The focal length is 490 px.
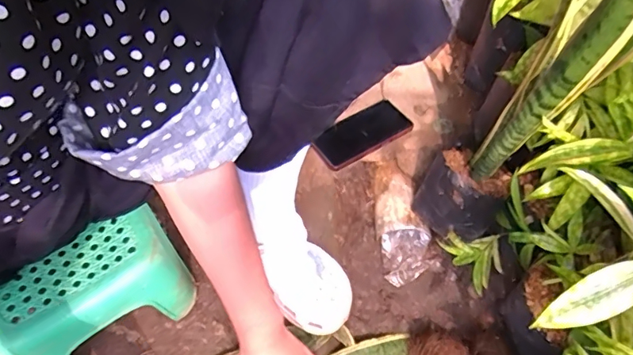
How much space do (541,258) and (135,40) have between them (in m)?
0.523

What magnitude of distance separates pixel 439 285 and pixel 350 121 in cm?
29.3

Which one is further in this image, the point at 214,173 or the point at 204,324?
the point at 204,324

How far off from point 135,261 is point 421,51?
1.288 feet

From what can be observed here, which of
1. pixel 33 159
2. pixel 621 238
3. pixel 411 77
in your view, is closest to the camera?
pixel 33 159

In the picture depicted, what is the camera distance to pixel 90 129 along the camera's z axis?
0.378 m

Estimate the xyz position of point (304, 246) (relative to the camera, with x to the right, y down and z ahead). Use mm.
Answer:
(-16, 95, 679)

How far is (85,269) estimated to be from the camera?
570 millimetres

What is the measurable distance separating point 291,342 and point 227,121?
28.2 centimetres

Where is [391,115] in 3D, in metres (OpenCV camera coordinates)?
(0.126, -0.105, 0.826)

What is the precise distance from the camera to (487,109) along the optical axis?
753 mm

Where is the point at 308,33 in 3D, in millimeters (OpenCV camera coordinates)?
(-7, -114, 390)

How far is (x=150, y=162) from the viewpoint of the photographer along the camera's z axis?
38.0 cm

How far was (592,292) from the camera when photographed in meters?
0.409

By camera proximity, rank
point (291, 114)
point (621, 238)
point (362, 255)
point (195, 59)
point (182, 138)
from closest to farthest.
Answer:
point (195, 59)
point (182, 138)
point (291, 114)
point (621, 238)
point (362, 255)

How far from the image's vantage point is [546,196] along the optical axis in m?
0.610

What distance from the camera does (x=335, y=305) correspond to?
2.123ft

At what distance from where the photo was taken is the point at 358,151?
2.560 ft

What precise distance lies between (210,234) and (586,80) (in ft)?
1.320

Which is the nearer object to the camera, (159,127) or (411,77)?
(159,127)

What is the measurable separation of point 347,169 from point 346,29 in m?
0.411

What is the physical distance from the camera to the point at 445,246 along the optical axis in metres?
0.716

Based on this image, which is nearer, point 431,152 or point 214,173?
point 214,173
